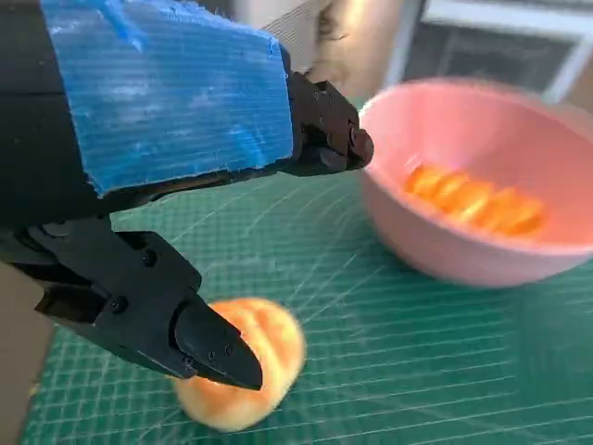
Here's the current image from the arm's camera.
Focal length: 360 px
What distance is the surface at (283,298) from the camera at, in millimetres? 272 mm
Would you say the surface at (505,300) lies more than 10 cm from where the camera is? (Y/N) Y
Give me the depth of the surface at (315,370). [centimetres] 24 cm
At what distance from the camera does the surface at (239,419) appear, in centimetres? 18 cm
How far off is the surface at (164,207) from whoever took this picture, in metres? 0.33 m
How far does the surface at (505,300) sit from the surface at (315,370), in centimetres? 16 cm
